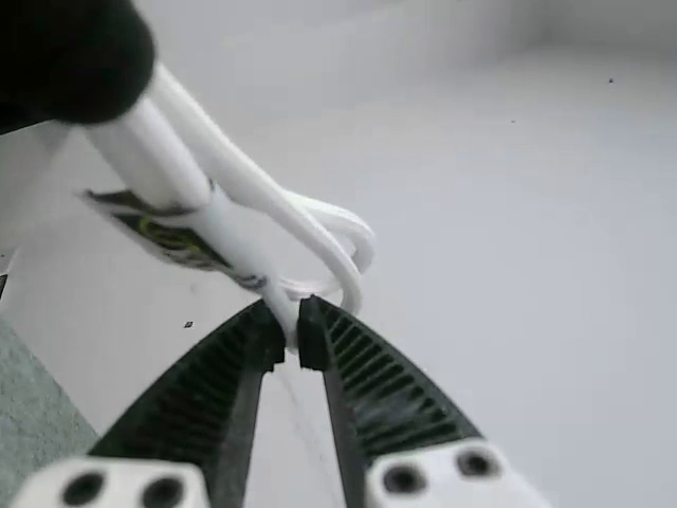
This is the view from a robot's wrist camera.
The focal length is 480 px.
### I'm checking: the spot at [403, 433] further than 3.4 cm from the camera?
yes

### I'm checking: the spot at [202, 430] further than 7 cm from the camera?
yes

### I'm checking: the spot at [196, 427] further than 20 cm from the camera?
no

### I'm checking: the spot at [417, 435] further than 4 cm from the camera?
yes

### Next, the distance between the spot at [417, 435] and the spot at [202, 430].
3.8 cm

